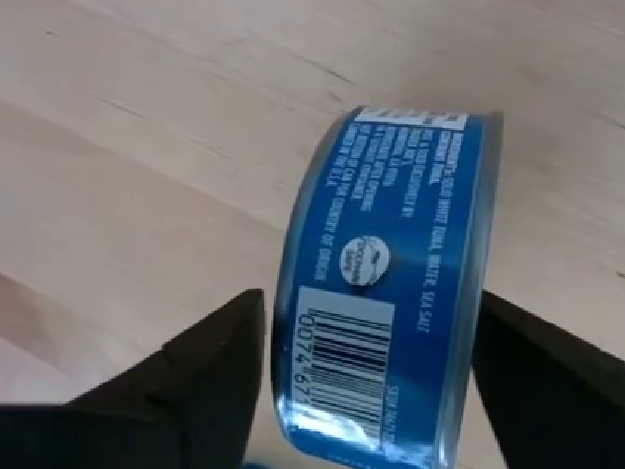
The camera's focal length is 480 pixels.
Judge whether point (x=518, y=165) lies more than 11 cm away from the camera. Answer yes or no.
Yes
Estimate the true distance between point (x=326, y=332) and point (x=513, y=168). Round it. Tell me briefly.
Just about 11 cm.
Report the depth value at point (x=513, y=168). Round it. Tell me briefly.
Estimated at 16 cm.
